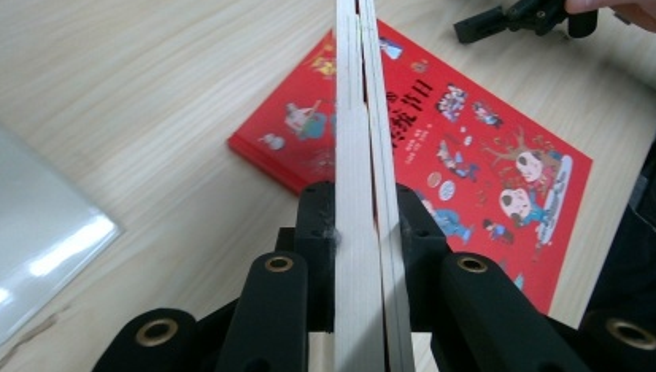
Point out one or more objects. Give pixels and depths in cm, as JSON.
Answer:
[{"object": "pale page block", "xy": [353, 115], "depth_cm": 10.2}, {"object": "red book", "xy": [480, 155], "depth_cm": 27.0}]

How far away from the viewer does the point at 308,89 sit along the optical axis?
0.258 m

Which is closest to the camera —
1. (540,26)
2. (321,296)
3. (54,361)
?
(321,296)

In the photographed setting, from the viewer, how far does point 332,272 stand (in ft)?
0.259

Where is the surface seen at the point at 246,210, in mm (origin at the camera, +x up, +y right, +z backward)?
(-16, -53, -227)

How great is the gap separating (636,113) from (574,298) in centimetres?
21.5

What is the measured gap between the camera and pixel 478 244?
0.795 feet

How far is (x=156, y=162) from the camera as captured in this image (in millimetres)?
225

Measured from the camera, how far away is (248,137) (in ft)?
0.768

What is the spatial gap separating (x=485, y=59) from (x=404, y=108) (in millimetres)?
119

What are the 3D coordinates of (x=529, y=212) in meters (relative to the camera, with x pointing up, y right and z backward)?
(-0.020, 0.152, -0.260)

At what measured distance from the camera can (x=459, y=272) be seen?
2.74 inches

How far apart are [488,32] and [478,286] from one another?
1.026 ft

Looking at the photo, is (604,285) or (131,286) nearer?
(131,286)

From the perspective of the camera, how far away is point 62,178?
0.208 metres

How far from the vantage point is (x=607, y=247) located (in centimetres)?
27.6

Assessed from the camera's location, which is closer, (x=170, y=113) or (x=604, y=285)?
(x=170, y=113)

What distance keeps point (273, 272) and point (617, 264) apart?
409mm
